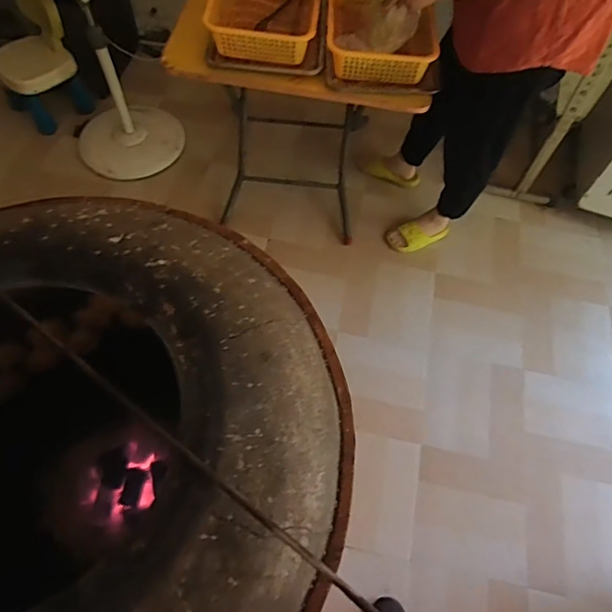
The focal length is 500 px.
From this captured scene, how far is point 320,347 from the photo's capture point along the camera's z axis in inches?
27.44

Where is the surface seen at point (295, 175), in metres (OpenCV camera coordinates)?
(-0.043, -0.561, 2.100)

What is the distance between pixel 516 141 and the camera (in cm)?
196.6

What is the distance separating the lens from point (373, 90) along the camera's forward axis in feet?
3.96

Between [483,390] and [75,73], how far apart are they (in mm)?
1931

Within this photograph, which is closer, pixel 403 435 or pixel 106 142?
pixel 403 435

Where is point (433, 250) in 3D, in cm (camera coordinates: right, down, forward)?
(47.4, -21.0, 182.8)

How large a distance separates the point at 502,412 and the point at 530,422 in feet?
0.30

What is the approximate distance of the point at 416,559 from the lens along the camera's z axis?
133.1 cm

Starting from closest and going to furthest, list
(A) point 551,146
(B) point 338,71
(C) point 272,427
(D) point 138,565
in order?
1. (D) point 138,565
2. (C) point 272,427
3. (B) point 338,71
4. (A) point 551,146

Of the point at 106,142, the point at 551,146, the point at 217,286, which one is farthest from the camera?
the point at 106,142

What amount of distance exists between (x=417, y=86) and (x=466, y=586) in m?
1.29

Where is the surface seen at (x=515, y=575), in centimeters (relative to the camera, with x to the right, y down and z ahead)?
(55.8, 71.5, 133.5)

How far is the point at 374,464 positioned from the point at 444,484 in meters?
0.21

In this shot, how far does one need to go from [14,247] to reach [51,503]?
0.58 m

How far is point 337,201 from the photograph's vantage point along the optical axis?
6.002ft

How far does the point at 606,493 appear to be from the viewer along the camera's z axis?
145.0 cm

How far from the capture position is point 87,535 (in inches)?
38.96

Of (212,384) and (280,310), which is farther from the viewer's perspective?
(280,310)

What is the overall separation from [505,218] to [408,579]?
4.275ft

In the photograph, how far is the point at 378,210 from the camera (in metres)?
1.89

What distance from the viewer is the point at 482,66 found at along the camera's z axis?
1104 mm

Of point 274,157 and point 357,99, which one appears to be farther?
point 274,157
